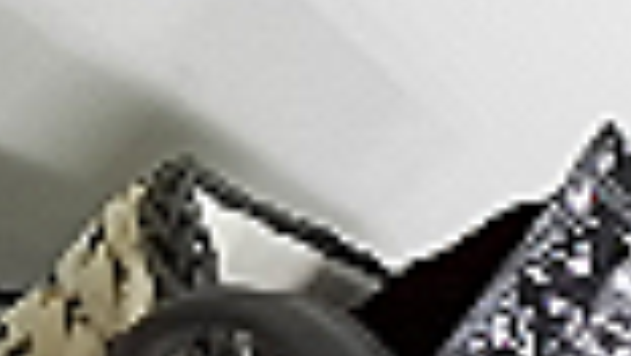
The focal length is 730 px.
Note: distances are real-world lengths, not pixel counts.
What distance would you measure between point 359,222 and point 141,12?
28.1 cm

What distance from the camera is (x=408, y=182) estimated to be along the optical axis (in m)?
0.569

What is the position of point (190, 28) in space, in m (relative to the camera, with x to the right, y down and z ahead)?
(-0.067, -0.079, 0.378)

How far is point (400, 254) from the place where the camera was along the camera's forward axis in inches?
25.56

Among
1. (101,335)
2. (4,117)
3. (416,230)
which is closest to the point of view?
(101,335)

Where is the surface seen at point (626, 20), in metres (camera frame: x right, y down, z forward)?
(0.217, -0.111, 0.541)

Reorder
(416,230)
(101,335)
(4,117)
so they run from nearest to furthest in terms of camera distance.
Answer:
1. (101,335)
2. (4,117)
3. (416,230)

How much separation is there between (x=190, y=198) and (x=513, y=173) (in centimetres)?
46.7

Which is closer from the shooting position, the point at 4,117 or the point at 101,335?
the point at 101,335

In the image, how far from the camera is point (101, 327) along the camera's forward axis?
194 millimetres

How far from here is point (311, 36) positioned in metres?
0.422

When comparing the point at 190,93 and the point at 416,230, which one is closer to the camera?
the point at 190,93

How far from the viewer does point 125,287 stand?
19.3 centimetres

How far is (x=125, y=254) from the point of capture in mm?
198

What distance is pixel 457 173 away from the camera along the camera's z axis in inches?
23.24

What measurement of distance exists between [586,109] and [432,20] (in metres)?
0.204

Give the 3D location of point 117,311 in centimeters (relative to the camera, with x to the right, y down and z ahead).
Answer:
(-5.4, 3.6, 19.2)

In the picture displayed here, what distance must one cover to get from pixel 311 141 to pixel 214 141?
72mm

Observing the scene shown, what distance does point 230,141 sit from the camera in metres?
0.453

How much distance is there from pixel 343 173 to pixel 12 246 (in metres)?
0.234

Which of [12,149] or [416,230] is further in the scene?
[416,230]

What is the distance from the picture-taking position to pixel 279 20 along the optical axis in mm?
403
